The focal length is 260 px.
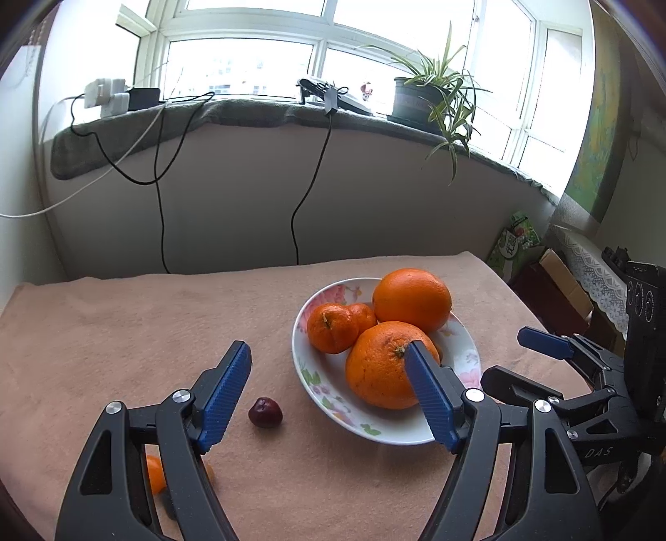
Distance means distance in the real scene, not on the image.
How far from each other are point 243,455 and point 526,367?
330 mm

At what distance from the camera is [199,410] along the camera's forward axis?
6.5 cm

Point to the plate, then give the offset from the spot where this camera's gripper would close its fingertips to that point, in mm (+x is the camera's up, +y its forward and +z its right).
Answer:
[306, 354], offset (-27, 66, -17)

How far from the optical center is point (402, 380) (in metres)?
0.16

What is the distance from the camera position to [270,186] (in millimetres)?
384

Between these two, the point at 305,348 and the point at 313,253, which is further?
the point at 313,253

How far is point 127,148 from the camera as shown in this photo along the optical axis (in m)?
0.25

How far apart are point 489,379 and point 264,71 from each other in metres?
1.25

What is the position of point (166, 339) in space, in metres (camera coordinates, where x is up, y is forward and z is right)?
(-0.060, 0.203, -0.153)

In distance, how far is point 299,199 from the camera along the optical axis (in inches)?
16.42

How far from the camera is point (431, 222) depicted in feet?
1.86

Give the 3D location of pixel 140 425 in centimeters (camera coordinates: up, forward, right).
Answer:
(-4.9, 5.6, -6.1)

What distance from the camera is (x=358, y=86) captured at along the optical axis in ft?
3.00

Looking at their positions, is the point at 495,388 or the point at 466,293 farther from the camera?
the point at 466,293

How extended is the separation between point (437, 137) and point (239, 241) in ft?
1.43

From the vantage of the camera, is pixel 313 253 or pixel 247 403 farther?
pixel 313 253

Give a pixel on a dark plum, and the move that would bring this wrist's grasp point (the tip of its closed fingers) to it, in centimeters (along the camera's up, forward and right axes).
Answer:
(265, 411), offset (-6.2, 3.0, -4.5)

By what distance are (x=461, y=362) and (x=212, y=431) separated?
0.23m

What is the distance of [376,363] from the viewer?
0.551ft
